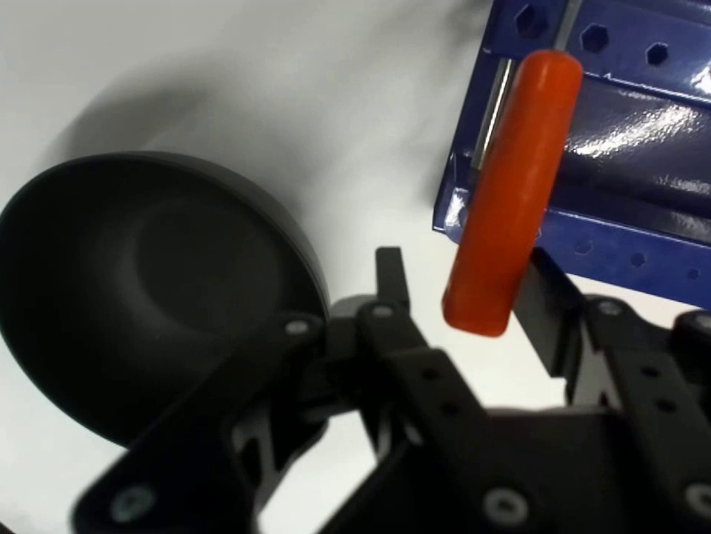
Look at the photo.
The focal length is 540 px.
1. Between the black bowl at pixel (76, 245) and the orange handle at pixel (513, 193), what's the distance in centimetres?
28.3
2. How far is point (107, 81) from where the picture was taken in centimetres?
33.5
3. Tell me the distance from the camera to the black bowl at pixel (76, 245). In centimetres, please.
33.8
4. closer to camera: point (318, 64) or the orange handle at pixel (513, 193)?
orange handle at pixel (513, 193)
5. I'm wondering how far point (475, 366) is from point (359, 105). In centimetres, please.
18.9
